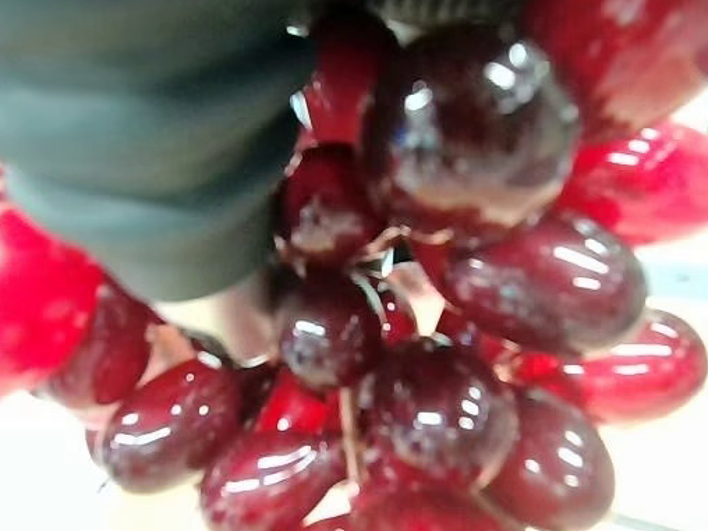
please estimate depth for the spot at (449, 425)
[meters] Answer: 0.070 m
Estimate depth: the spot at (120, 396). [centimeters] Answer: 9.0 cm
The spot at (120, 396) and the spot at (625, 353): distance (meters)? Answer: 0.104 m
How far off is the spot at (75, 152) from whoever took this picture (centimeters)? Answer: 4.4 cm
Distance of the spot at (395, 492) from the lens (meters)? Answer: 0.074 m
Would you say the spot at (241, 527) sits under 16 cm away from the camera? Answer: yes
